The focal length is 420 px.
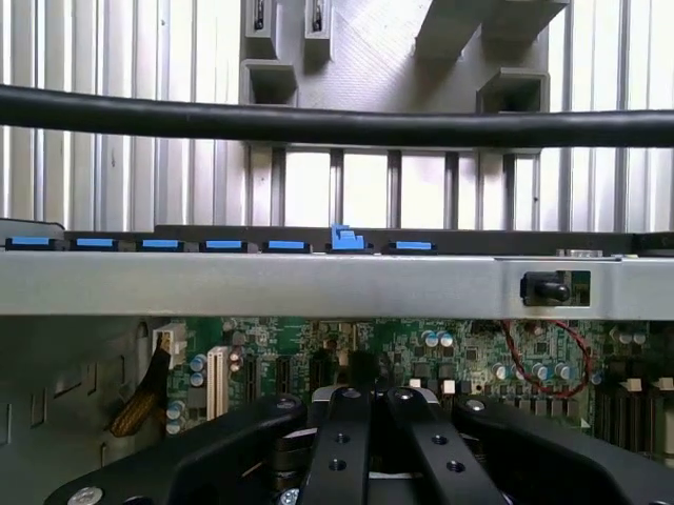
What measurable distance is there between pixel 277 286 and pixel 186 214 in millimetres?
190

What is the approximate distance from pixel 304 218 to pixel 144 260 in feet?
0.577

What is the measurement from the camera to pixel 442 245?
26.6 centimetres

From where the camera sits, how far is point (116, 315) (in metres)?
0.109

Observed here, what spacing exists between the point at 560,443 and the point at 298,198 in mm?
220

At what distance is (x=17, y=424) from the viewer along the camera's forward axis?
14.6cm

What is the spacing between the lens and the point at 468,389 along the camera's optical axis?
9.69 inches

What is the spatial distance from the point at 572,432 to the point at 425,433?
0.110 ft

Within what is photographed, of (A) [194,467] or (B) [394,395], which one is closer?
(A) [194,467]

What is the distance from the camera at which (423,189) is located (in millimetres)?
283

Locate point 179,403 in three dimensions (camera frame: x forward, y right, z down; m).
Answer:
(0.260, -0.099, 0.092)

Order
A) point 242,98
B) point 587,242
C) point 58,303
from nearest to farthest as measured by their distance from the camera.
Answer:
point 58,303
point 242,98
point 587,242

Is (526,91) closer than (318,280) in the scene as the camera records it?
No

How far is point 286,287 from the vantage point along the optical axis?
0.109 m

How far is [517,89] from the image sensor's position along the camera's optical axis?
254mm

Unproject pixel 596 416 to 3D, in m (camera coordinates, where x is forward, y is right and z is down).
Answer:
(0.265, 0.168, 0.103)

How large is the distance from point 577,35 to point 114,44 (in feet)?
1.040

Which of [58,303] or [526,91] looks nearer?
[58,303]

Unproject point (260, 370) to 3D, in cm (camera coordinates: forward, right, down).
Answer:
(26.1, -4.8, 7.2)

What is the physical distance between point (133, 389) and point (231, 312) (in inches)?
6.53

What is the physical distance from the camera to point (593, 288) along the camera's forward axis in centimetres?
11.3

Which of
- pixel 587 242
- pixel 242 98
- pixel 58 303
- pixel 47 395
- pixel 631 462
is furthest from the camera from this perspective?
pixel 587 242

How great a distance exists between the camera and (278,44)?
0.270 metres
